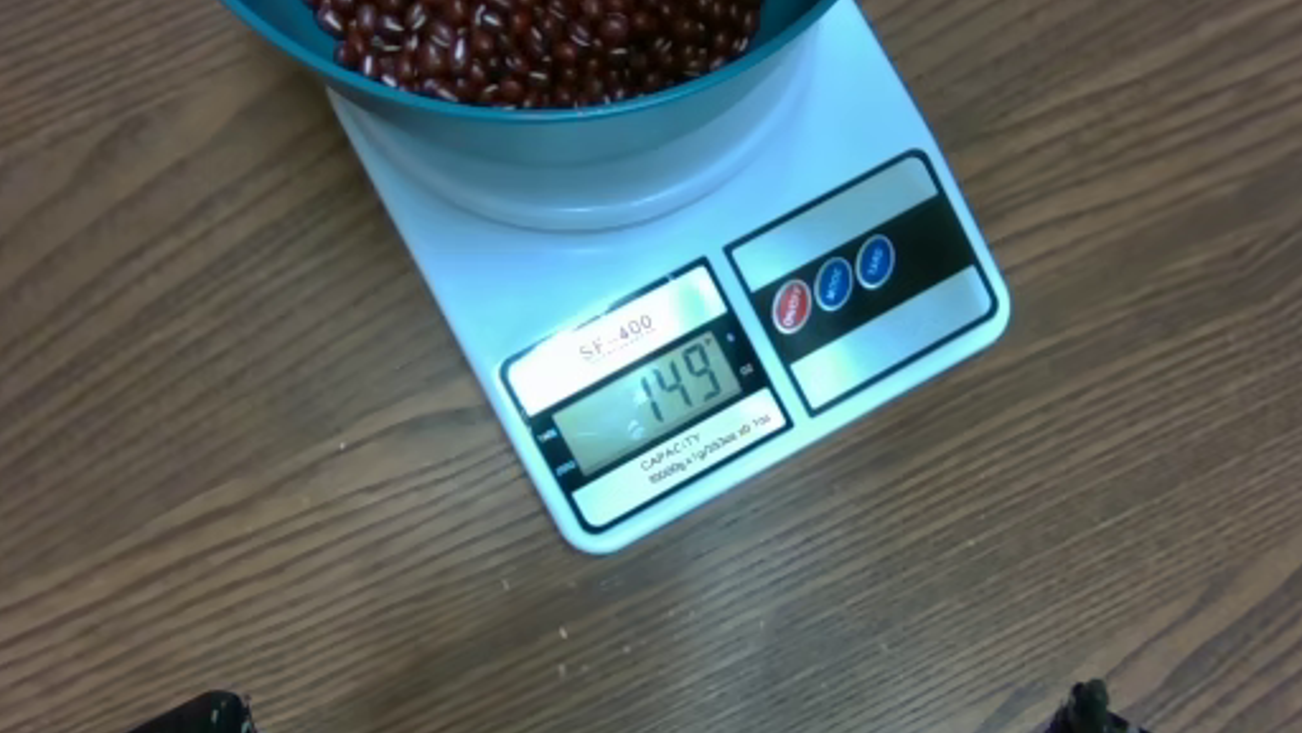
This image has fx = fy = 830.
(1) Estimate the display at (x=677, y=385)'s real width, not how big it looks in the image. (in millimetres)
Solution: 20 mm
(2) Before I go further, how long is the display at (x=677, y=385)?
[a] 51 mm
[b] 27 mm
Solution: a
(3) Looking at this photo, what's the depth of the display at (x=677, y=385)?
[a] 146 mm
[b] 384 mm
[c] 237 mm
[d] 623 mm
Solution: c
